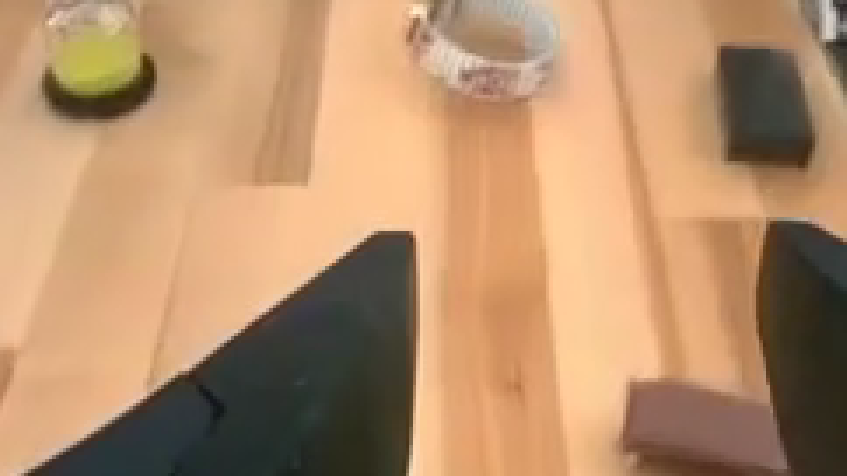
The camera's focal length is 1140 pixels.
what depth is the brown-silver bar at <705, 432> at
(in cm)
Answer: About 34 centimeters.
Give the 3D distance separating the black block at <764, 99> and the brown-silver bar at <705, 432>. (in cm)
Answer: That's roughly 18 centimeters.
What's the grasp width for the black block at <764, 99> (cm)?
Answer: I'd estimate 4 centimeters.
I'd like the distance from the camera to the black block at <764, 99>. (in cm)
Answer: It's roughly 48 centimeters from the lens.
